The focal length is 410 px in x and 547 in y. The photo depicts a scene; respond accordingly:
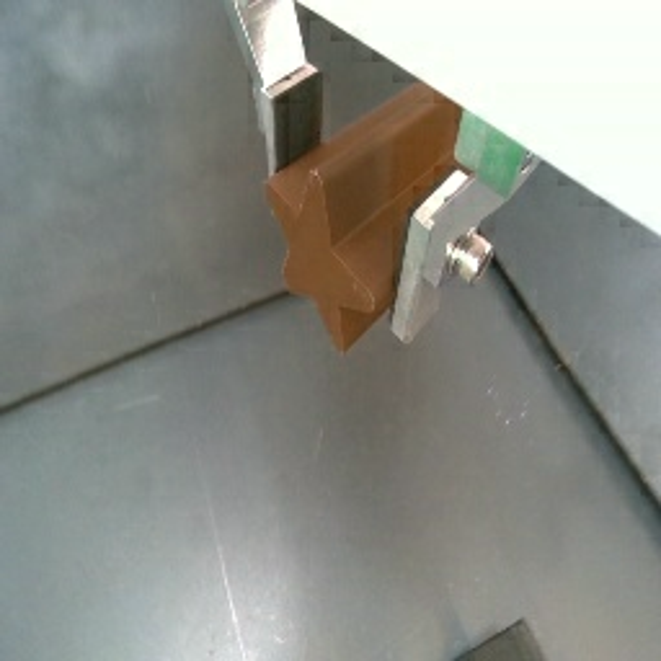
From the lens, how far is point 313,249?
141 millimetres

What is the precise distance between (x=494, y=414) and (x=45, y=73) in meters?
0.326

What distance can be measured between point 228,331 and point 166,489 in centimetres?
9.3

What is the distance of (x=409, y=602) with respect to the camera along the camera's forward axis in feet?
0.737

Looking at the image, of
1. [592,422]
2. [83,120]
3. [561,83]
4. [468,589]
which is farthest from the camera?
[592,422]

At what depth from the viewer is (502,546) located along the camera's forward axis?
238mm

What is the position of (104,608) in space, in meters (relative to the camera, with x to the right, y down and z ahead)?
(-0.120, 0.113, 0.220)

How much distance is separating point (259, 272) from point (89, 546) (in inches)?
6.62

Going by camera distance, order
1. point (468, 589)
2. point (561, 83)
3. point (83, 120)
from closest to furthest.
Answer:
point (561, 83), point (468, 589), point (83, 120)

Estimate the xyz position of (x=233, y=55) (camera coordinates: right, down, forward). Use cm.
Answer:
(-5.9, -13.9, 26.7)

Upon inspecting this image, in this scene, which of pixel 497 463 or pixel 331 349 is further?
pixel 331 349

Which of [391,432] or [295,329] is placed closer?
[391,432]

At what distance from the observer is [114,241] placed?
0.869ft

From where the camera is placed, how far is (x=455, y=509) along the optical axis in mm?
247

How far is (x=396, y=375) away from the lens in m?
0.286

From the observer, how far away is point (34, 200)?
0.812ft

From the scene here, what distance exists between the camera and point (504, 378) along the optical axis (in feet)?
0.942

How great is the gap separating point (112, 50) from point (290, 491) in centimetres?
23.3

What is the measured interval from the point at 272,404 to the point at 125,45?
0.636ft

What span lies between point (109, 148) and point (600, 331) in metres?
0.336

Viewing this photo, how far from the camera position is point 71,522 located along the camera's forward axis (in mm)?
239

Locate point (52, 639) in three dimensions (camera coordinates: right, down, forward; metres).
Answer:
(-0.144, 0.122, 0.214)

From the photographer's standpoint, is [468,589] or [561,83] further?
[468,589]
